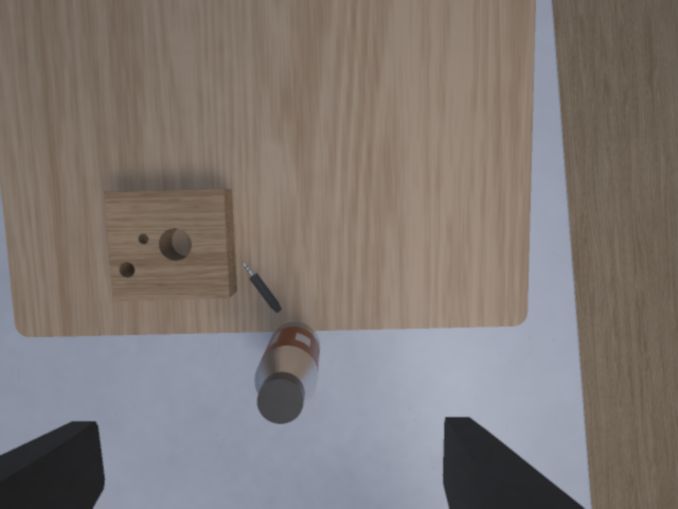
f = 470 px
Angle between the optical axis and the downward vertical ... 7°
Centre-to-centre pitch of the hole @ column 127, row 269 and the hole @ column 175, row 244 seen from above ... 44 millimeters
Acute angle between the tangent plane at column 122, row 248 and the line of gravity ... 90°
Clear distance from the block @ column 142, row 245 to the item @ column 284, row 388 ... 48 millimeters
